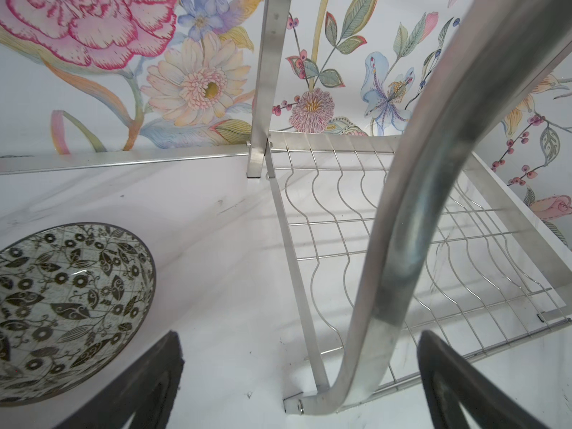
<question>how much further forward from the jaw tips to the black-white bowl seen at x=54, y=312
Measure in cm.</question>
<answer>~8.4cm</answer>
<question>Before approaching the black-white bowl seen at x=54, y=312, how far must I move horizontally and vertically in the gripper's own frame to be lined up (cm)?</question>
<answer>20.4cm left, 7.5cm down</answer>
